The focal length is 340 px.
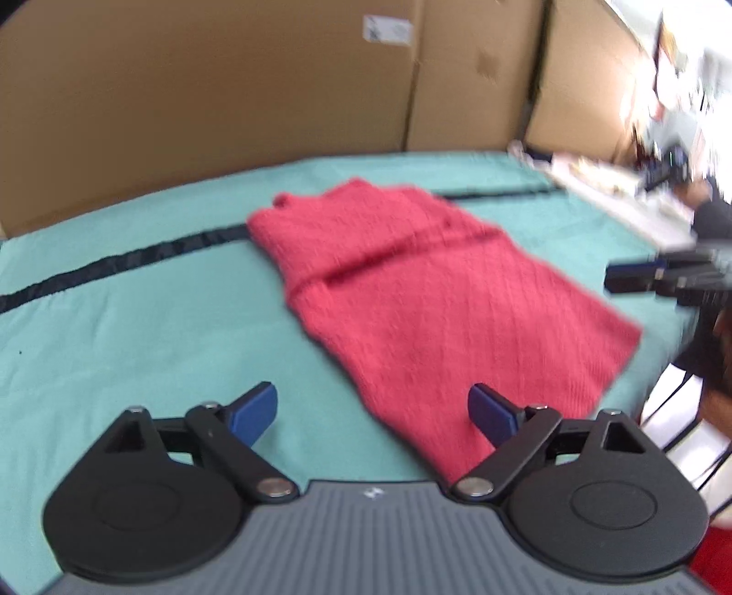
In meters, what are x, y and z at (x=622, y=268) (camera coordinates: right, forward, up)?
(0.203, 0.226, 0.031)

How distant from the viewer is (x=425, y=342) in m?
0.206

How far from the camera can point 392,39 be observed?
1.310 feet

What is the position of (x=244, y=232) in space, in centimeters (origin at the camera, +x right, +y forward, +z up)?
(-12.7, 30.4, 7.1)

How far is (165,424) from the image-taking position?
0.080 m

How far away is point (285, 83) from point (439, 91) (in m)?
0.274

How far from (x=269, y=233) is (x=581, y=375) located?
258 millimetres

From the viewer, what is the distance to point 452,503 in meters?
0.058

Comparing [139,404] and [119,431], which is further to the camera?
[139,404]

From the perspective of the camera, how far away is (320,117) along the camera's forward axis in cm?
43.8

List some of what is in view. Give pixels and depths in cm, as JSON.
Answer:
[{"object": "red knit sweater", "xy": [435, 298], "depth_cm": 23.8}]

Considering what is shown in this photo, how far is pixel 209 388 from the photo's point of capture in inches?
6.74

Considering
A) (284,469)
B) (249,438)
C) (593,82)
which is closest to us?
(249,438)

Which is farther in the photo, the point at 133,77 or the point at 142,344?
the point at 133,77

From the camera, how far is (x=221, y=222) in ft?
1.034

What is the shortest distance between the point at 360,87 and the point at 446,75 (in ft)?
0.564

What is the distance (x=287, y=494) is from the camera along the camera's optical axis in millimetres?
61

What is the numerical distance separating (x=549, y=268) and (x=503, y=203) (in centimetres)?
18.5
